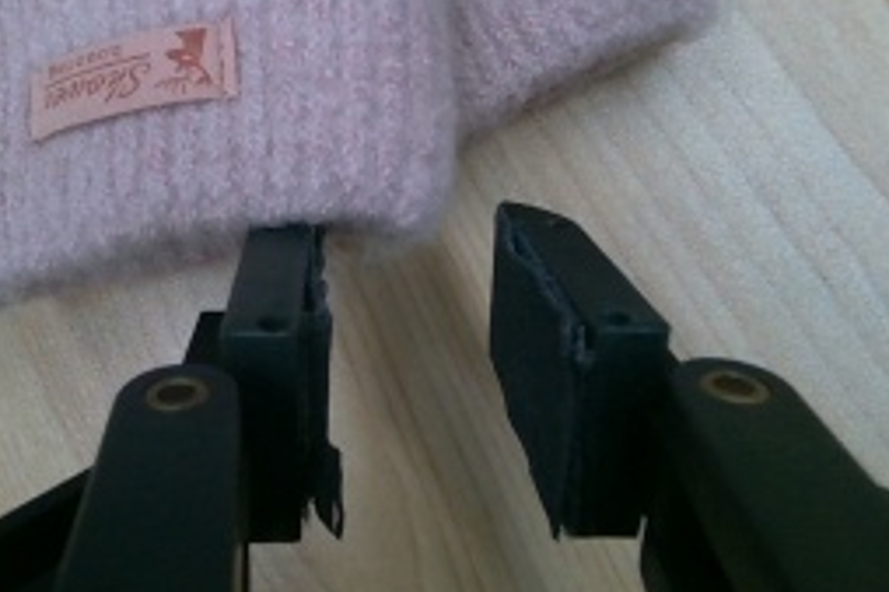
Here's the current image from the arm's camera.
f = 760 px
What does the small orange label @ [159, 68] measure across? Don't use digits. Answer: one centimetre
